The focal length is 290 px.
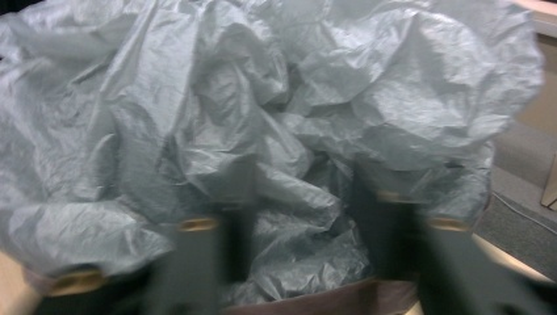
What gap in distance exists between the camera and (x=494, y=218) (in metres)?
1.274

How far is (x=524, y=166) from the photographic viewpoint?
1567 millimetres

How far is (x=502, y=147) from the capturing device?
1679 mm

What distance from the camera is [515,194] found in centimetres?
139.6

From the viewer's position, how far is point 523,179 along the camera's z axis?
1.487 metres

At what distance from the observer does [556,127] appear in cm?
120.6

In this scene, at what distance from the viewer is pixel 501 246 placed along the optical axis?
46.02 inches

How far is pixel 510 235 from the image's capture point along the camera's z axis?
1213 mm

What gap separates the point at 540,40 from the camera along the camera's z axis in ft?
3.627
